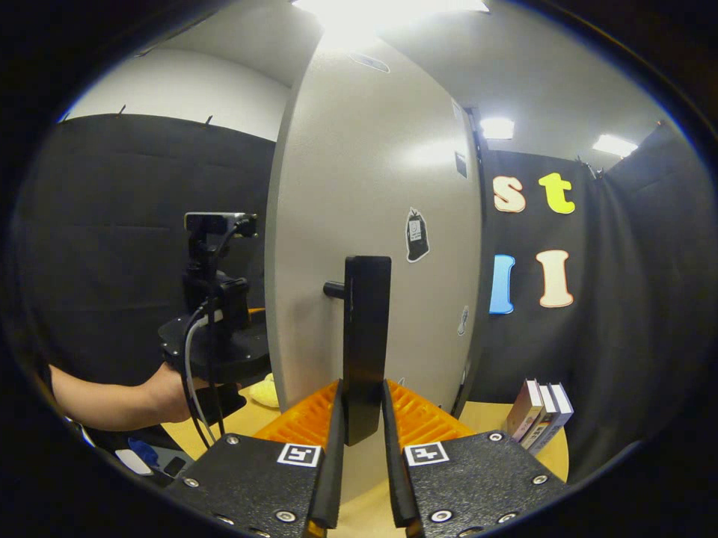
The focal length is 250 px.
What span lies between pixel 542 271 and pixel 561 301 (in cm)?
15.0

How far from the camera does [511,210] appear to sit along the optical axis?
80.2 cm

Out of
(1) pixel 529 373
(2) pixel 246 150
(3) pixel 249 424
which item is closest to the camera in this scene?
(3) pixel 249 424

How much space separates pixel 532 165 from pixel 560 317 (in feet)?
2.454

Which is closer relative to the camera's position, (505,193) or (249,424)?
(249,424)

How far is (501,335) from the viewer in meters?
0.738

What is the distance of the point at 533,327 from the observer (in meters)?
0.682

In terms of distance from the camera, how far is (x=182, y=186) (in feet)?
2.176

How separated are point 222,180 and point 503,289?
3.764 ft

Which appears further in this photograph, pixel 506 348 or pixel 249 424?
pixel 506 348

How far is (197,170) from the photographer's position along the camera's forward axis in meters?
0.681

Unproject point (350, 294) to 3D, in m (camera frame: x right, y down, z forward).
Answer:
(-0.004, 0.015, 0.119)

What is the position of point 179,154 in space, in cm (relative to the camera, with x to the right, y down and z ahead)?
(-69.4, -50.8, 62.4)

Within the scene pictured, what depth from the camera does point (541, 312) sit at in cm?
67.9

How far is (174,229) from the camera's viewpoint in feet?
2.226

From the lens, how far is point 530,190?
772mm

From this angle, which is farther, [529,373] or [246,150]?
[246,150]

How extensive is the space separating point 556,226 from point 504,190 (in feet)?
0.919

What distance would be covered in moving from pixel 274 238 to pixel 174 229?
34.15 inches

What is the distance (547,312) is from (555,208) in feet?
1.580

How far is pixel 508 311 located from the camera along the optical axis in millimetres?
747

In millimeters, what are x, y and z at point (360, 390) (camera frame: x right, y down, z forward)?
(1, 79, 122)

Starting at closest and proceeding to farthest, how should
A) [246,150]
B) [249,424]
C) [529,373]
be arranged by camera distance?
[249,424], [529,373], [246,150]
